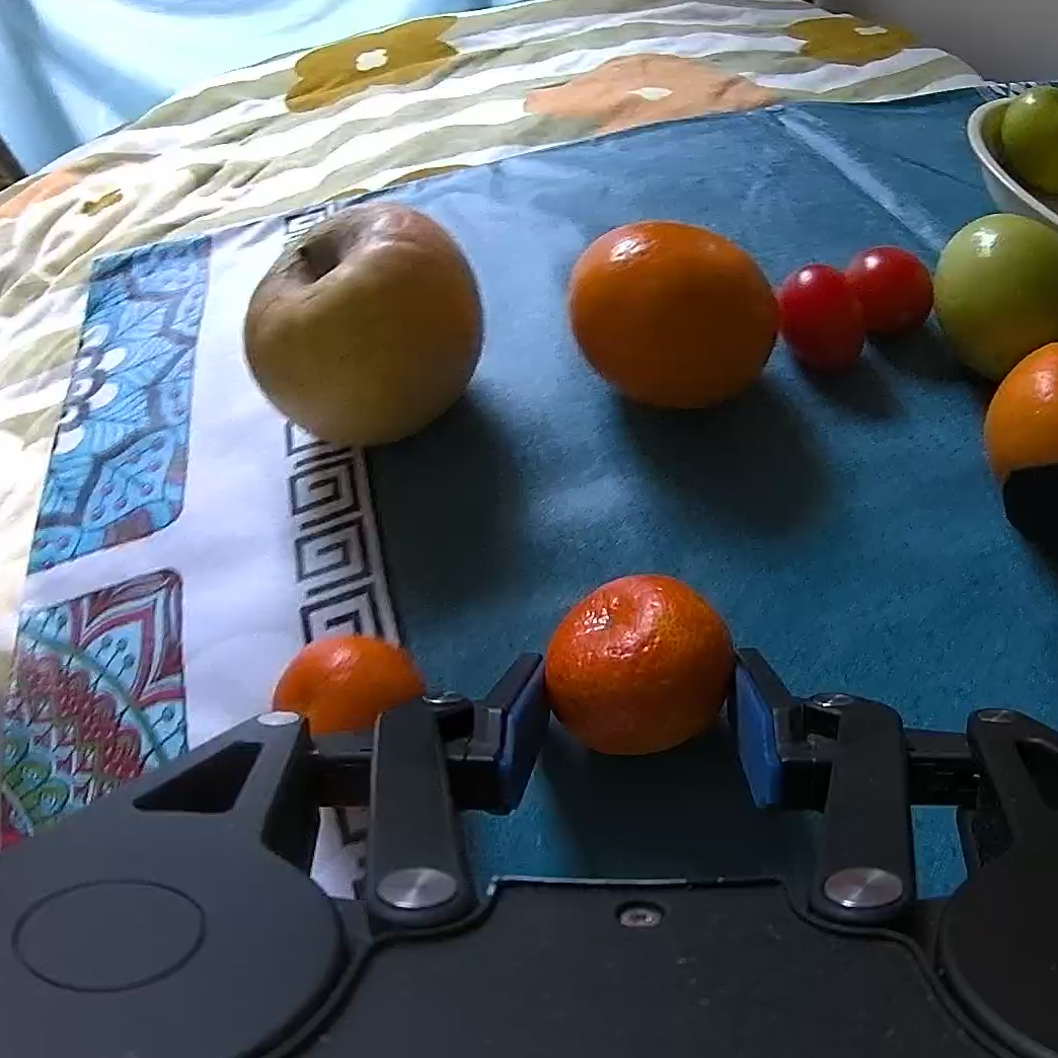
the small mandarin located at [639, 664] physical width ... 36 millimetres
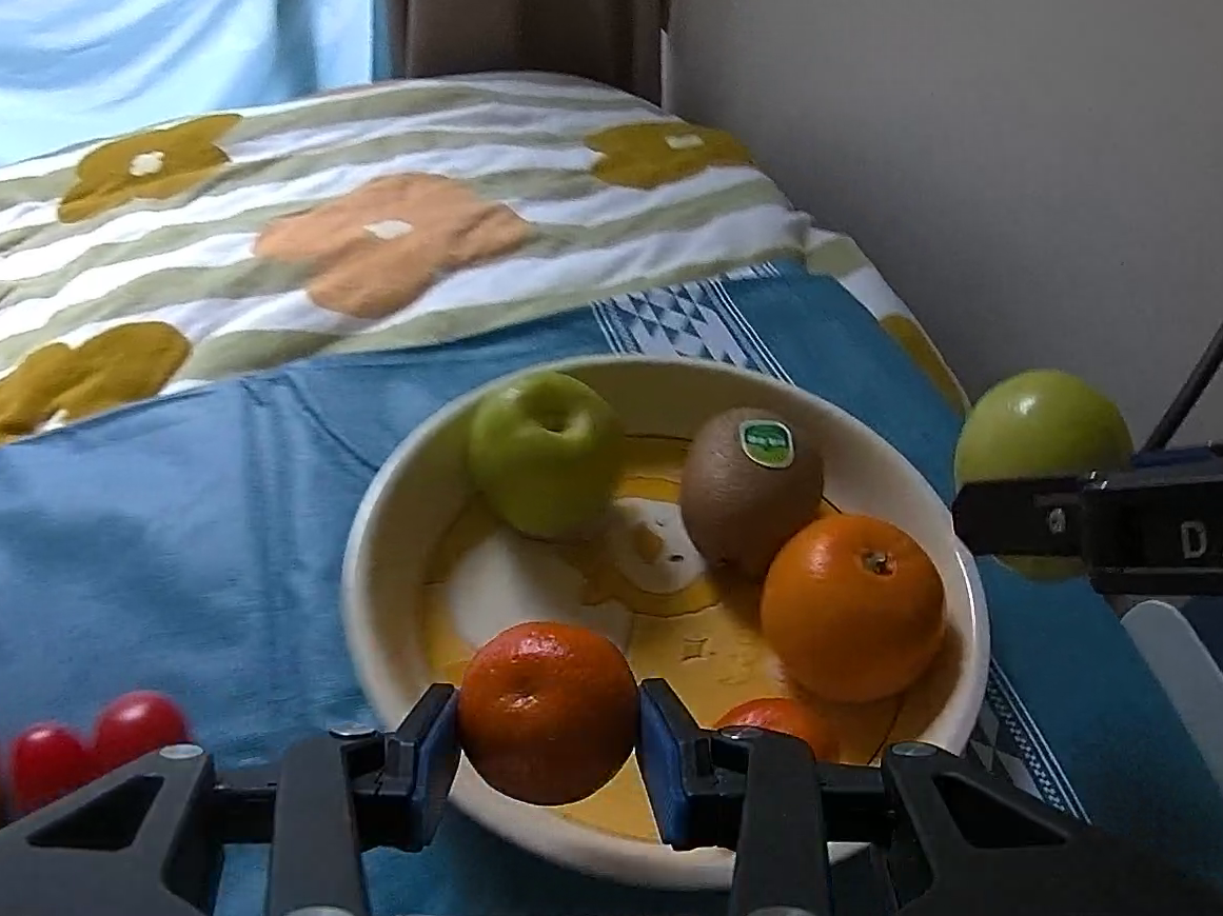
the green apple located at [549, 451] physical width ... 52 millimetres
